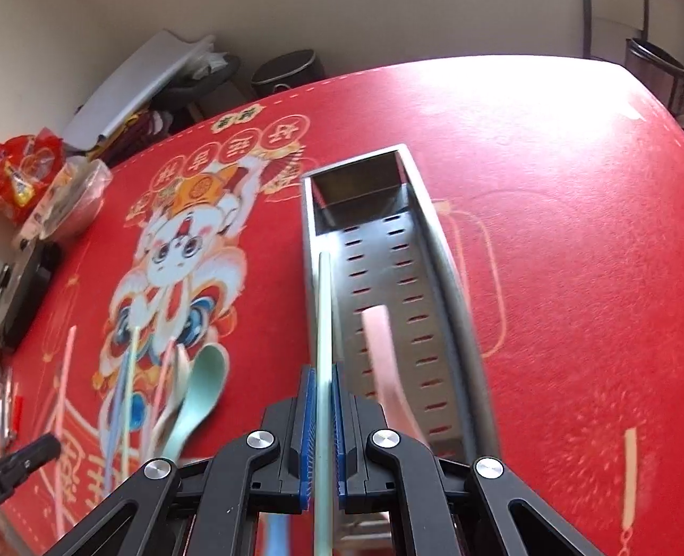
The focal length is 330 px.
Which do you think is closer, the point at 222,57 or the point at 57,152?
the point at 57,152

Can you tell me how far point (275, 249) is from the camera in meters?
0.303

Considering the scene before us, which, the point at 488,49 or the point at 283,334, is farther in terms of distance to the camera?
the point at 488,49

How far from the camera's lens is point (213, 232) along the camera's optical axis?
1.136 ft

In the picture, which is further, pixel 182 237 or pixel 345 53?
pixel 345 53

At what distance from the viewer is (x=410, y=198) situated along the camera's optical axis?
283mm

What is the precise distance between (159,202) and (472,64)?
20.32 inches

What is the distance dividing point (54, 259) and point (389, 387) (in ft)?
2.236

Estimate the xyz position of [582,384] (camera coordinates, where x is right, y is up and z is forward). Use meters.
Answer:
(0.162, -0.067, 0.167)

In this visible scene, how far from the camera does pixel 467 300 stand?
224 mm

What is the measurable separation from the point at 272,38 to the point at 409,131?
3.219 feet

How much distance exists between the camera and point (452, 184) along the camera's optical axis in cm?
28.2

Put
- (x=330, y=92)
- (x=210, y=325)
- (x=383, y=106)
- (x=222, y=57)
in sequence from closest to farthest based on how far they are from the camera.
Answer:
1. (x=210, y=325)
2. (x=383, y=106)
3. (x=330, y=92)
4. (x=222, y=57)

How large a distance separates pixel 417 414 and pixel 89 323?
1.384 feet

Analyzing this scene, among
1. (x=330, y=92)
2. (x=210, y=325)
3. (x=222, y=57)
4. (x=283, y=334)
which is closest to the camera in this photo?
(x=283, y=334)

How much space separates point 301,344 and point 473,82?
0.399 metres

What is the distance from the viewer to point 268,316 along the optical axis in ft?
0.876

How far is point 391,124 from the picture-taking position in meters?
0.355

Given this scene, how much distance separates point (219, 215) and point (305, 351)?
209 millimetres

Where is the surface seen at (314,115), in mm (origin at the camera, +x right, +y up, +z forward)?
(-36, 225, 415)

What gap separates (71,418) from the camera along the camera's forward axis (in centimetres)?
27.6

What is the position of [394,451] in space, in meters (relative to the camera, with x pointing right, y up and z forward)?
(0.013, -0.042, 0.071)

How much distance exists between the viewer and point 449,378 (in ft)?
0.648
